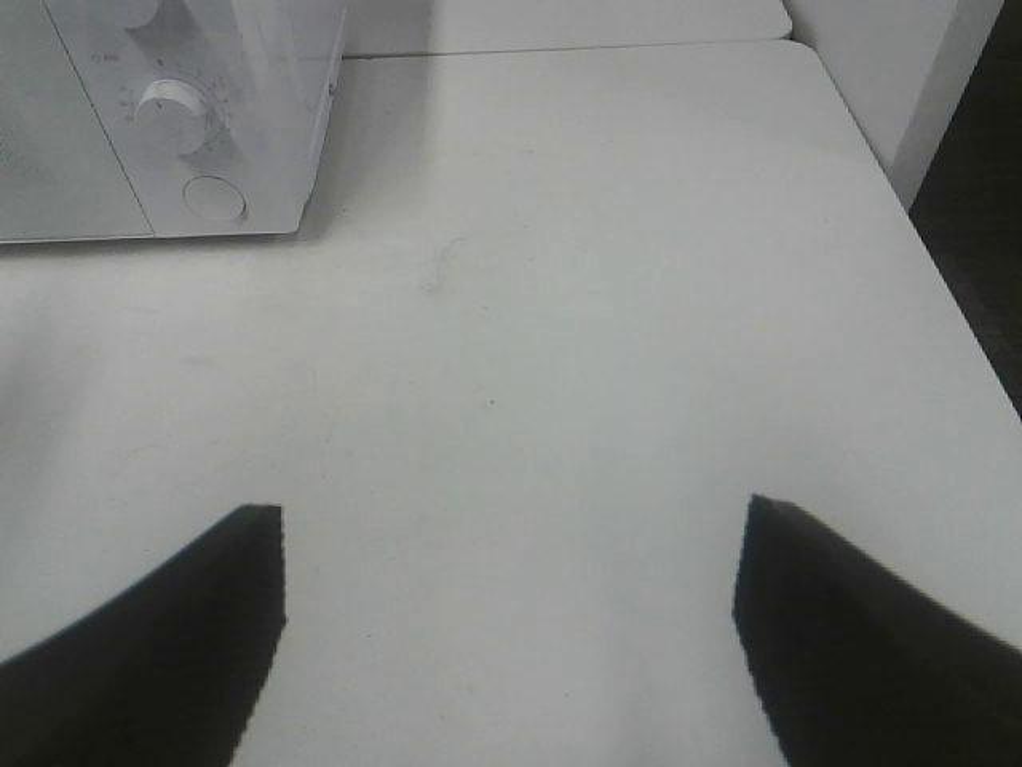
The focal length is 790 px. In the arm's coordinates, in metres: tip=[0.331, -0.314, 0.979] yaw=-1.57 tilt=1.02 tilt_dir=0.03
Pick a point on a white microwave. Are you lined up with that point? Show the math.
White microwave: at (162, 119)
Where the gripper would land if it went straight down: below the image
Gap right in the image ~ -0.190 m
Gap up in the image ~ 0.318 m
Image right, in the arm's axes = (cos(yaw), sin(yaw)) = (cos(-1.57), sin(-1.57)) = (0.001, -1.000)
Image up, in the arm's axes = (-sin(yaw), cos(yaw)) = (1.000, 0.001)
Move = gap right * image right + gap up * image up = -0.190 * (0.001, -1.000) + 0.318 * (1.000, 0.001) = (0.318, 0.190) m
Goal = tip + move = (0.331, -0.314) + (0.318, 0.190) = (0.649, -0.124) m
Length of the move = sqrt(0.318**2 + 0.190**2) = 0.370 m
Lined up (within 0.02 m)? 0.370 >= 0.02, so no
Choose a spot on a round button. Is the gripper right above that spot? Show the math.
Round button: at (214, 198)
Where the gripper would land if it went straight down: below the image
Gap right in the image ~ -0.186 m
Gap up in the image ~ 0.330 m
Image right, in the arm's axes = (cos(yaw), sin(yaw)) = (cos(-1.57), sin(-1.57)) = (0.001, -1.000)
Image up, in the arm's axes = (-sin(yaw), cos(yaw)) = (1.000, 0.001)
Move = gap right * image right + gap up * image up = -0.186 * (0.001, -1.000) + 0.330 * (1.000, 0.001) = (0.330, 0.186) m
Goal = tip + move = (0.331, -0.314) + (0.330, 0.186) = (0.661, -0.128) m
Length of the move = sqrt(0.330**2 + 0.186**2) = 0.379 m
Lined up (within 0.02 m)? 0.379 >= 0.02, so no
